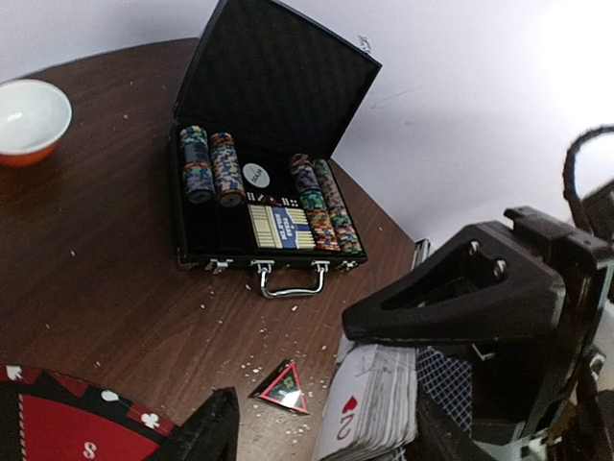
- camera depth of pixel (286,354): 36.5 centimeters
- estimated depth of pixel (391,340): 10.7 centimeters
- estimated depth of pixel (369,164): 71.1 centimeters
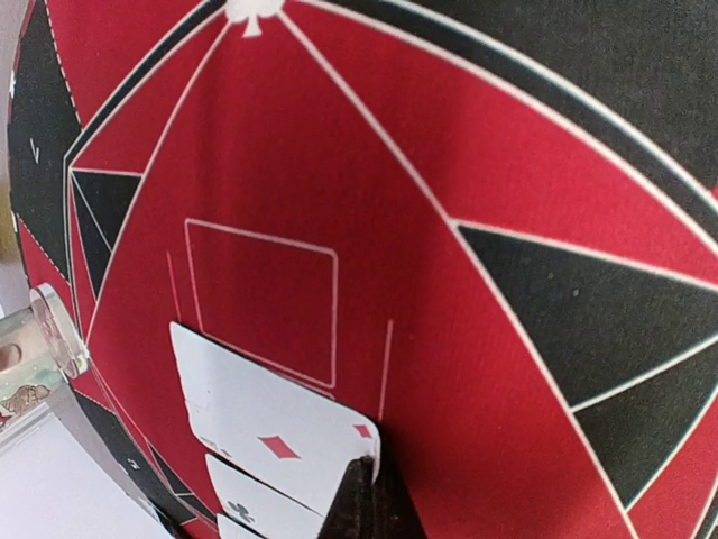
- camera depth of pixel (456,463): 8.0 centimeters
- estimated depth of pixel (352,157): 6.3 centimeters
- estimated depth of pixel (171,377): 12.5 centimeters
